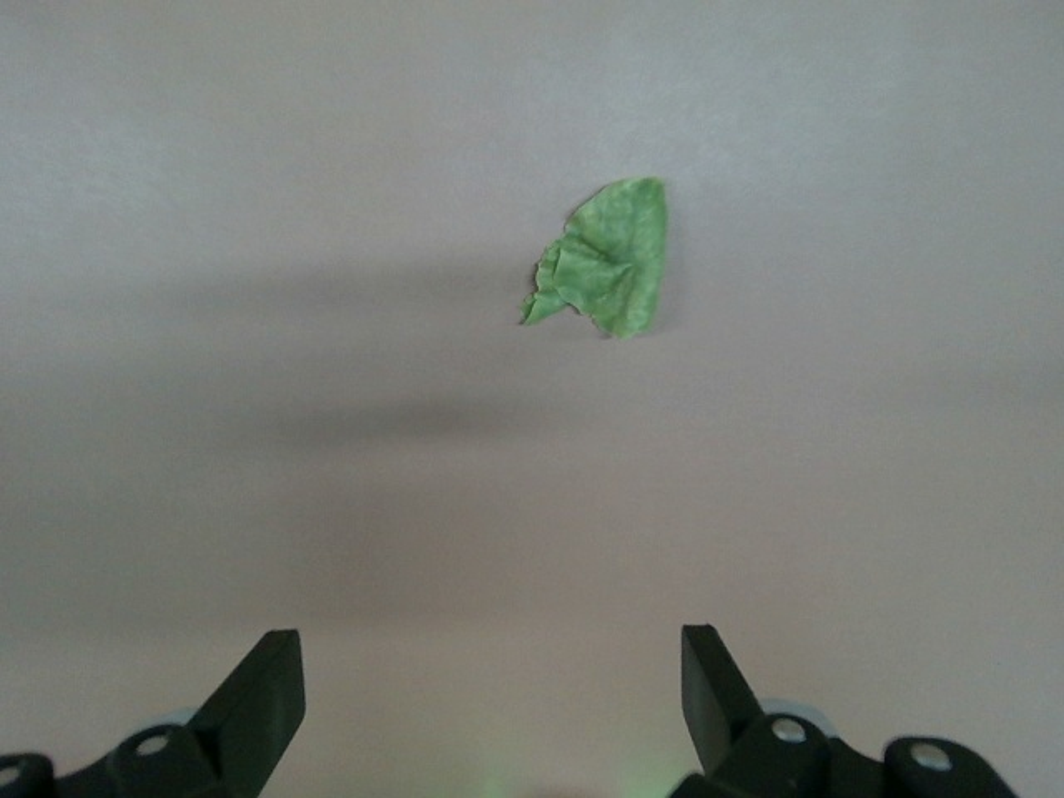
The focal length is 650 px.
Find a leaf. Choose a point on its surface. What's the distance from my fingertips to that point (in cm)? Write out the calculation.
Where the fingertips would meet: at (493, 635), depth ≈ 16.4 cm
Leaf: at (604, 266), depth ≈ 47.4 cm
Ahead = object depth - fingertip depth = 47.4 - 16.4 = 31.0 cm
Right of the fingertips ≈ 6.1 cm
Down from the fingertips ≈ -15.9 cm
Straight-line distance = sqrt(ahead^2 + right^2 + down^2) = sqrt(31.0^2 + 6.1^2 + (-15.9)^2) = 35.4 cm
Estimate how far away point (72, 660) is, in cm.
61.4
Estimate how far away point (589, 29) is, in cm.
43.2
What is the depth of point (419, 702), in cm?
61.4
